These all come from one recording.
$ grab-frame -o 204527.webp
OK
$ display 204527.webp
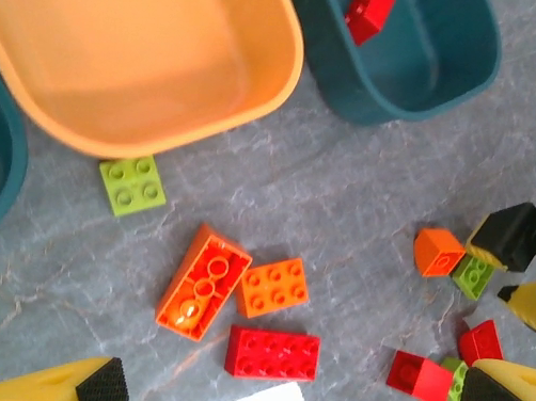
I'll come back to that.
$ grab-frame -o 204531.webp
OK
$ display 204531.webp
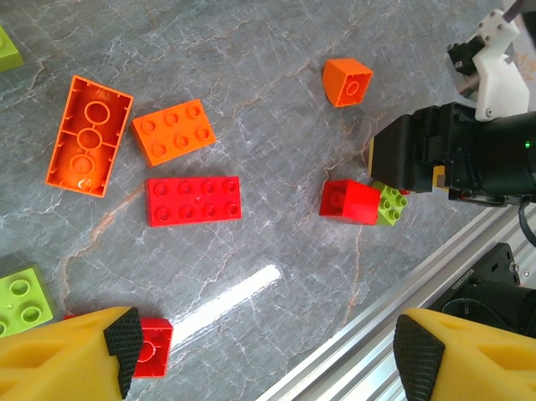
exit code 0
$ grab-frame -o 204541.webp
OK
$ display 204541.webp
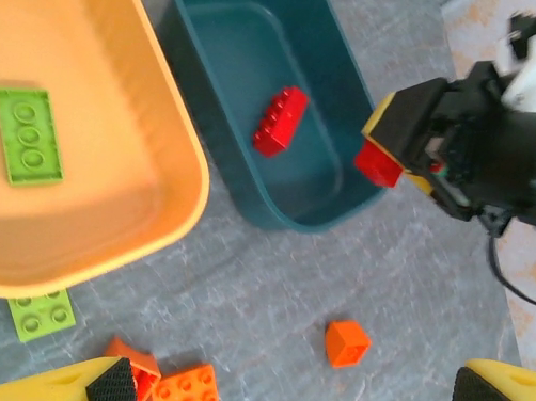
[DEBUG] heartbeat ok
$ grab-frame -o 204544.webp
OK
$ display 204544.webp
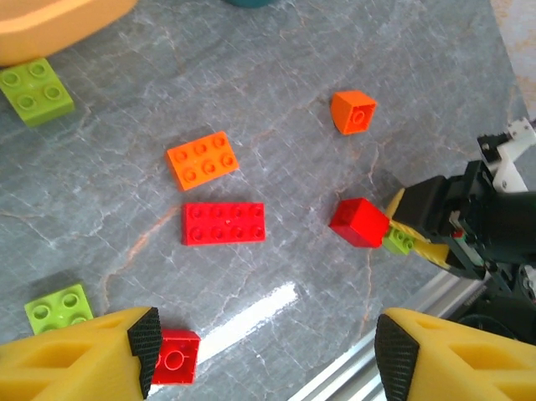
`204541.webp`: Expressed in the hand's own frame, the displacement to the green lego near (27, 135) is 7.0 inches left, 0.2 inches up and 8.0 inches forward.
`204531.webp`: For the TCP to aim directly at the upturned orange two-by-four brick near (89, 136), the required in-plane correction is 4.1 inches left and 0.9 inches up.
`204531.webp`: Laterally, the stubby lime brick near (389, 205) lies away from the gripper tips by 4.5 inches right.
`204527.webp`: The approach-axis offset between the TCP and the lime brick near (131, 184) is 6.6 inches.
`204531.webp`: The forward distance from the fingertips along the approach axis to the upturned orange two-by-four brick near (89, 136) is 4.6 inches.
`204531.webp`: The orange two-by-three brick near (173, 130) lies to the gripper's left.
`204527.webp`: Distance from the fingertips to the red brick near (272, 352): 8.0 inches.
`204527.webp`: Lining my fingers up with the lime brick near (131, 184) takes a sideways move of 3.9 inches left.
